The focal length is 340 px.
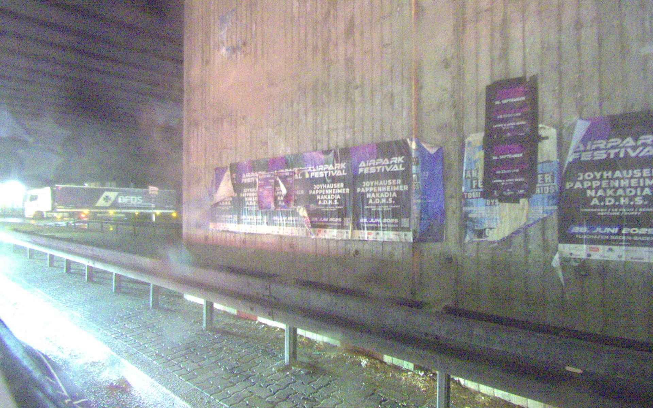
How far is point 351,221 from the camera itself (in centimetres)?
315

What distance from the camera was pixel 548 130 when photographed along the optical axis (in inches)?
84.9

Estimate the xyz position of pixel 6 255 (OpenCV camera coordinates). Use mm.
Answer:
(-9359, 1509, 10081)

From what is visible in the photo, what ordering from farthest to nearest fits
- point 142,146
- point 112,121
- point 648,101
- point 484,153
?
point 142,146, point 112,121, point 484,153, point 648,101

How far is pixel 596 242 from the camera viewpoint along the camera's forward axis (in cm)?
202

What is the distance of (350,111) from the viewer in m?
3.14

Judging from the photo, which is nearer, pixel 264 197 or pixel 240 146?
pixel 264 197

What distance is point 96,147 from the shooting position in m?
19.2

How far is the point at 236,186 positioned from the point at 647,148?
3.73 metres

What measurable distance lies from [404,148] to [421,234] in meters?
0.71

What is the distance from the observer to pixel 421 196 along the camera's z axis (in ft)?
8.98

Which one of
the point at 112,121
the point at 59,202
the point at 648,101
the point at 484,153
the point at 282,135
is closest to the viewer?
the point at 648,101

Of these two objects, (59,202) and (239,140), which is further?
(59,202)

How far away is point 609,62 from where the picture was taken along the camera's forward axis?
6.58 ft

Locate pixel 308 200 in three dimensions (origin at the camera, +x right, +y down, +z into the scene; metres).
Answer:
(-0.13, -0.02, 3.47)

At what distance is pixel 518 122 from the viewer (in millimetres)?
2278

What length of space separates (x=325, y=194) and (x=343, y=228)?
40 centimetres

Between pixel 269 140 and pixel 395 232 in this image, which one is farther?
pixel 269 140

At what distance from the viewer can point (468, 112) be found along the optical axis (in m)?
2.50

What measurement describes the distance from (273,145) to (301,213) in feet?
2.83

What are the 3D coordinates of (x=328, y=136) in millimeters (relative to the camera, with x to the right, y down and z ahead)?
(68, -631, 3317)

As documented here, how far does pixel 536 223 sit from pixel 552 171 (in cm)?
34

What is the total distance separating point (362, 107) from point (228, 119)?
84.4 inches
